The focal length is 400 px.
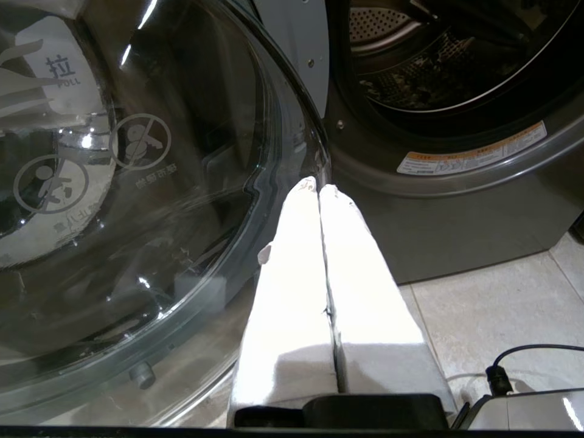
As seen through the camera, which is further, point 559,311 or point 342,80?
point 559,311

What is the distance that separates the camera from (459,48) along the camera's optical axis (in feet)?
3.004

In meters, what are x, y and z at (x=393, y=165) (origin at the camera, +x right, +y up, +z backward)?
(0.154, 0.083, -0.620)

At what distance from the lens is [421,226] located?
700 millimetres

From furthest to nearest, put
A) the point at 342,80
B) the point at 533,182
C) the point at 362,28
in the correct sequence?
the point at 362,28 > the point at 533,182 > the point at 342,80

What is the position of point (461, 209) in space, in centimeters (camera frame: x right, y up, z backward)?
(28.6, 1.6, -68.6)

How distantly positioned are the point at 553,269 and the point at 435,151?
48.6cm

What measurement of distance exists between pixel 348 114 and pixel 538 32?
404 mm

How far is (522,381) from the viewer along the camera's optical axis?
73.3cm

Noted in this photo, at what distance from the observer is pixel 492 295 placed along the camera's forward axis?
844mm

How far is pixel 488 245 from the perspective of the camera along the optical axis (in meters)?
0.806

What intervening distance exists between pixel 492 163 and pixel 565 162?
12.1 centimetres

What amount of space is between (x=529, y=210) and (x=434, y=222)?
198 millimetres

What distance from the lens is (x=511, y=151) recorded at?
2.117ft

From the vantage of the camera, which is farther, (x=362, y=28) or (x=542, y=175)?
(x=362, y=28)

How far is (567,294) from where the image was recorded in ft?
2.756

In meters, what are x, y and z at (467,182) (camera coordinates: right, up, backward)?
(0.281, 0.059, -0.651)

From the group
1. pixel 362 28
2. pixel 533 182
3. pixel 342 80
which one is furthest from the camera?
pixel 362 28

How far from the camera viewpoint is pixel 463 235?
0.751 m

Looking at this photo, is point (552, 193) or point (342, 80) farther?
point (552, 193)

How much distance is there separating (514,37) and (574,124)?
0.767 ft

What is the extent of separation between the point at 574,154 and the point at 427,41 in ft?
1.592

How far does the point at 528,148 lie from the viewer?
646 mm
